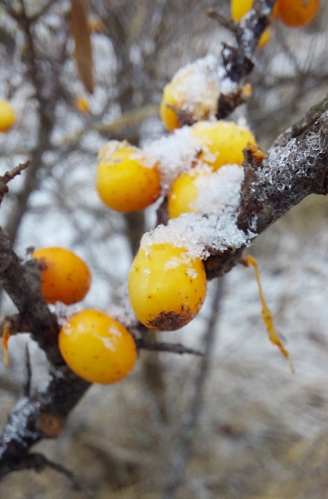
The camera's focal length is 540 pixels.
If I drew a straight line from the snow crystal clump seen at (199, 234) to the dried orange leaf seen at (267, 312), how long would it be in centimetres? 1.5 cm
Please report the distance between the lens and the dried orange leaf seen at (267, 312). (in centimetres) 6.2 cm
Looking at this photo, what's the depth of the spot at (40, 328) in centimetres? 5.8 cm
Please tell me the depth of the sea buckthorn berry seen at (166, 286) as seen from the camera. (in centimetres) 5.0 cm
